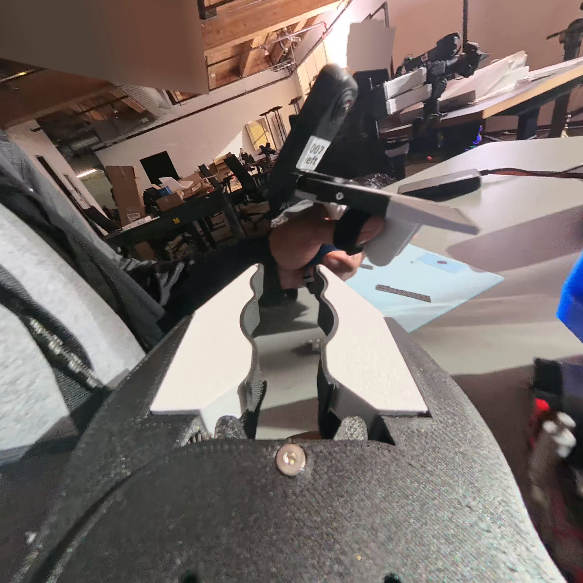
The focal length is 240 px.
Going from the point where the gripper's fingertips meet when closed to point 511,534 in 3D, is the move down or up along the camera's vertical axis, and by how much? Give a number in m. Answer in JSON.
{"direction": "down", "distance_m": 0.059}

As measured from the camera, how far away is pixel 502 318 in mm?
204

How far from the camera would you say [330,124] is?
0.740 ft

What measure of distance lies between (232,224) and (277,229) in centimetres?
163.8

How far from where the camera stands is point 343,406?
0.232 ft

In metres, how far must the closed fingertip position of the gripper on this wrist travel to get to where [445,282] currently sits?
0.196

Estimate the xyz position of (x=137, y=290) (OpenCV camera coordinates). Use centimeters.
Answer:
(-16.6, -0.1, 26.4)

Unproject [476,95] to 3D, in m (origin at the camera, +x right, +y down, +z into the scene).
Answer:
(0.834, -0.883, 1.104)

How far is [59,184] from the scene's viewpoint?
4533mm

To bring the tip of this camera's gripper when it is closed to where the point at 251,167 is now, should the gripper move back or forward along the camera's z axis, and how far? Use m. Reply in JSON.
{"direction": "forward", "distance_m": 3.808}

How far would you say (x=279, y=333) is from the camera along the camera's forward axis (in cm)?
28.4

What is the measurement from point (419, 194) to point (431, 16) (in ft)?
17.124

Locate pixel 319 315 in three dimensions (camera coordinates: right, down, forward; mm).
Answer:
(13, 11, 112)

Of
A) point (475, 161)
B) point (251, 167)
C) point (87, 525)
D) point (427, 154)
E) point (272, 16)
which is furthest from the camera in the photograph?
point (272, 16)

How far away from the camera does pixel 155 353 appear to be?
0.256 feet

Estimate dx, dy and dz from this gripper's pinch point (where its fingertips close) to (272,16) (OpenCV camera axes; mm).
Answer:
(-332, -4822, 4145)

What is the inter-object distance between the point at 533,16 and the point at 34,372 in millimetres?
4838

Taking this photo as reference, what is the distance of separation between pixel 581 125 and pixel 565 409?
233.5 cm

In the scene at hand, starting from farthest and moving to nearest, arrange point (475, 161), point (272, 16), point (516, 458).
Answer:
point (272, 16), point (475, 161), point (516, 458)

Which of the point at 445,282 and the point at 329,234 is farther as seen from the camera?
the point at 445,282

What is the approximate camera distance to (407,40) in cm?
395.8

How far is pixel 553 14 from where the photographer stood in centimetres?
254.2

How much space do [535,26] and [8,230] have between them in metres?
4.766

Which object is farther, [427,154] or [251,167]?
[251,167]

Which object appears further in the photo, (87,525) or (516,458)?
(516,458)

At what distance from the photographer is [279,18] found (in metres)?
4.339

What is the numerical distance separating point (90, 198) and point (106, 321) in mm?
6475
